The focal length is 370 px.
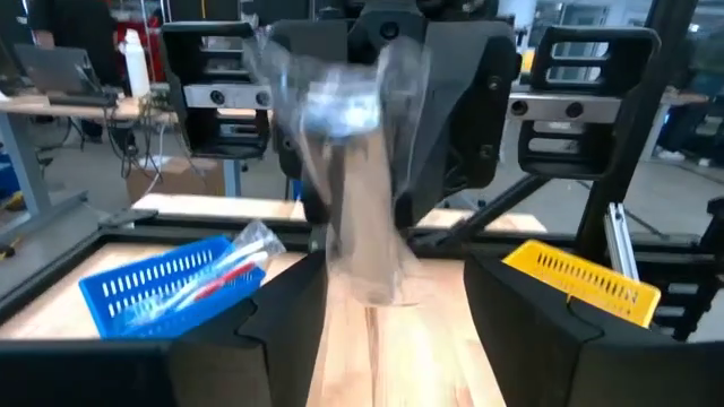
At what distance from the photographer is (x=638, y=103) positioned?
1.511 ft

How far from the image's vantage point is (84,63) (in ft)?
6.045

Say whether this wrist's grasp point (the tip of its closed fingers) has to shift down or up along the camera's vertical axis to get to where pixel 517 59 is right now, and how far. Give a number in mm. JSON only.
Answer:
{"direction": "up", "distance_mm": 69}

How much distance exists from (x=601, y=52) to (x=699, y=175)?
489.0 centimetres

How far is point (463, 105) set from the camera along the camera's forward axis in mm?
129

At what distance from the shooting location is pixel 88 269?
47.2 centimetres

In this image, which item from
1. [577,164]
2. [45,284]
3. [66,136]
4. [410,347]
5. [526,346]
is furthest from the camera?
[66,136]

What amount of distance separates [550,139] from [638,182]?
4.127 m

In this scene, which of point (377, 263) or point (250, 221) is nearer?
point (377, 263)

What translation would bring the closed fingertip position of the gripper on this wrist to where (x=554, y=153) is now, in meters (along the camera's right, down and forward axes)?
(0.072, -0.042, 0.048)

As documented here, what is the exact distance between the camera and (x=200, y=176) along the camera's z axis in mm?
2186

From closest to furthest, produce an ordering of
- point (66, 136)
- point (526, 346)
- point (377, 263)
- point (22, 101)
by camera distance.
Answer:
point (526, 346), point (377, 263), point (22, 101), point (66, 136)

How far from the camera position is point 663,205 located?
2.952m

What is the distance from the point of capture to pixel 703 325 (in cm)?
64.6

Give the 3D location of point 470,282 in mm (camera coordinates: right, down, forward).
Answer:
(29, 21, 102)

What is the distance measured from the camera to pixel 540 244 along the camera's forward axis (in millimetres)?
497

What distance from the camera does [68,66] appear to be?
6.030 ft

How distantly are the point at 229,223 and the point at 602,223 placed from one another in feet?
1.861

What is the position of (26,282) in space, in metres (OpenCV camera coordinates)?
(-0.394, 0.088, 0.422)

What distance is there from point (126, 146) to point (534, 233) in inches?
84.37

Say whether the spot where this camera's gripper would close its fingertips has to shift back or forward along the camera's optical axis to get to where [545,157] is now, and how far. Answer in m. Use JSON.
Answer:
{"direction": "forward", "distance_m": 0.049}

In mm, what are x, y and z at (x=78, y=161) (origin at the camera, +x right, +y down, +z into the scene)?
(-2497, -398, 3160)

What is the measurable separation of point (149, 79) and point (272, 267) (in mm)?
1982

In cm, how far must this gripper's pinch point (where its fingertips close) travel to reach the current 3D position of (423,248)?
45.2

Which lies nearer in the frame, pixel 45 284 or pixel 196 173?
pixel 45 284

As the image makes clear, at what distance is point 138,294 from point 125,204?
2.523 meters
